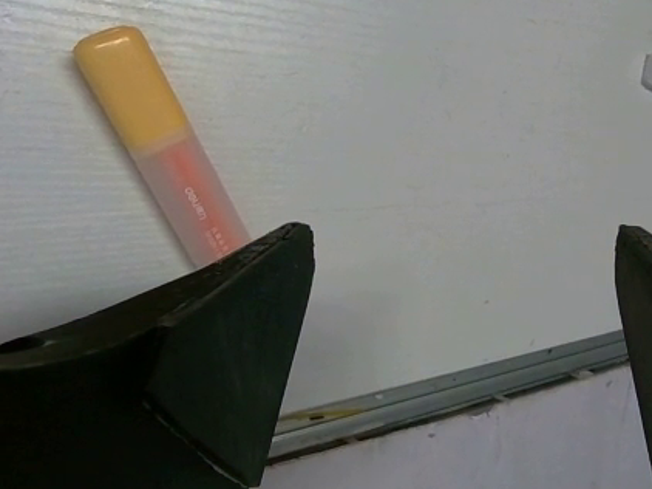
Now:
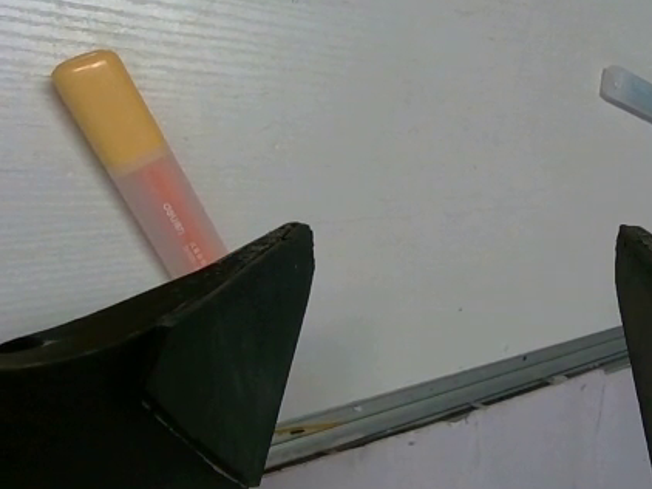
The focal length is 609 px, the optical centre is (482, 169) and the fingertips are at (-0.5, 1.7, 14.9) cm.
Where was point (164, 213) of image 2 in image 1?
[186, 197]
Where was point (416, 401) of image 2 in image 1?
[439, 391]
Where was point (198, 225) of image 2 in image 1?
[221, 210]
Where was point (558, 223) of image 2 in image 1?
[590, 215]
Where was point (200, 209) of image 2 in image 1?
[222, 194]
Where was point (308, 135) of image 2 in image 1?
[336, 118]
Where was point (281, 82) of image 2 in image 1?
[310, 62]
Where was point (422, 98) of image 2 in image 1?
[455, 82]
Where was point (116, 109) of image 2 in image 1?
[138, 88]
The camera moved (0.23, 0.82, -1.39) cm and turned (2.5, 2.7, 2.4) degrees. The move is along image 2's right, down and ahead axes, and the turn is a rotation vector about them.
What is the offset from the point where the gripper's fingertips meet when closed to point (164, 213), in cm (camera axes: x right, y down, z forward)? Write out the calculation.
Match in image 1: (186, 197)
Lens distortion: small
Corrected for the turn = (186, 197) rotated by (-2.5, -2.7, -2.4) degrees = (151, 238)
Parallax in y = 238 - 213 = 25 px
Pixels from centre = 238 - 169 = 69 px
Depth = (focal length * move down - pixels from centre * move ahead) / parallax = (609 * 0.82 - 69 * (-1.39)) / 25 = (499.38 - (-95.91)) / 25 = 595.29 / 25 = 23.8 cm
Right of the camera ~ -12.6 cm
Down from the camera ~ 1.7 cm
Offset = (right, down, depth) - fingertips = (-12.6, 1.7, 23.8) - (-0.5, 1.7, 14.9) = (-12.1, 0.0, 8.9) cm
Between the fingers? no
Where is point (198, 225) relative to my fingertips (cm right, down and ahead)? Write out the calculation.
Match in image 1: (221, 210)
Lens distortion: small
Corrected for the turn = (221, 210) rotated by (-2.5, -2.7, -2.4) degrees = (188, 250)
Parallax in y = 250 - 225 = 25 px
Pixels from centre = 250 - 169 = 81 px
Depth = (focal length * move down - pixels from centre * move ahead) / parallax = (609 * 0.82 - 81 * (-1.39)) / 25 = (499.38 - (-112.59)) / 25 = 611.97 / 25 = 24.5 cm
Right of the camera = (x - centre x) * depth / focal length = (198 - 482) * 24.5 / 609 = -11.4 cm
Down from the camera = (y - centre y) * depth / focal length = (225 - 169) * 24.5 / 609 = 2.3 cm
Offset = (right, down, depth) - fingertips = (-11.4, 2.3, 24.5) - (-0.5, 1.7, 14.9) = (-10.9, 0.6, 9.6) cm
Between the fingers? no
